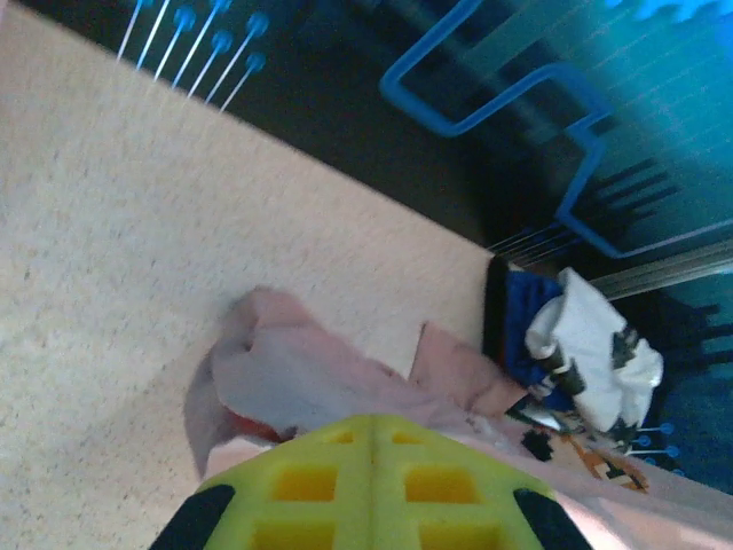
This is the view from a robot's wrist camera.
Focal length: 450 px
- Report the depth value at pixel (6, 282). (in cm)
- About 33.1 centimeters
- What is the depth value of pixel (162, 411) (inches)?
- About 14.7 inches
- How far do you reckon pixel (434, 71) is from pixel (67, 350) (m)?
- About 0.424 meters
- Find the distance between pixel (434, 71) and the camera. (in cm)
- About 46.3 centimeters
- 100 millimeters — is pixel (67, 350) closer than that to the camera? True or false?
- False
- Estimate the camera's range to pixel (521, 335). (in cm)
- About 64.0 centimeters
